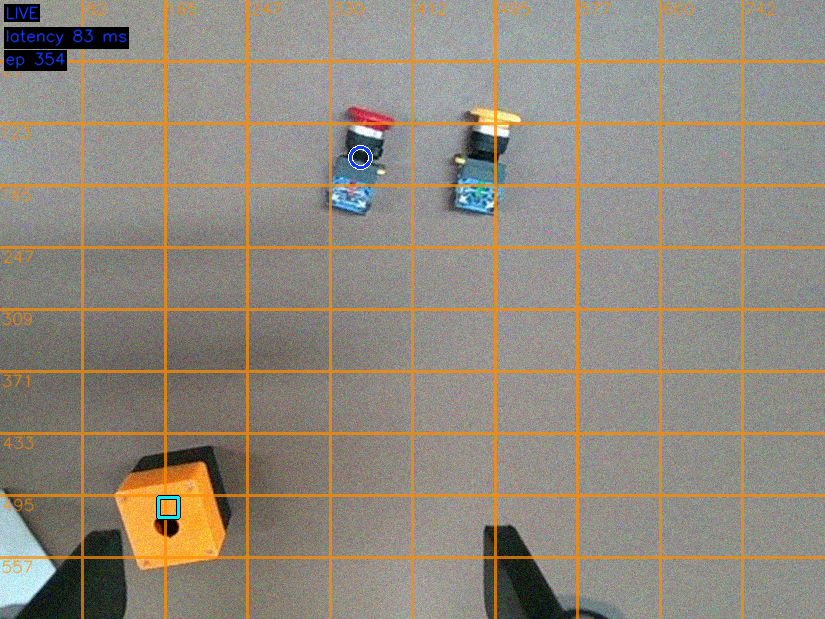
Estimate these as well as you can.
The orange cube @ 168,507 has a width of 0.093 m.
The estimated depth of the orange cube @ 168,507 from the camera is 0.513 m.
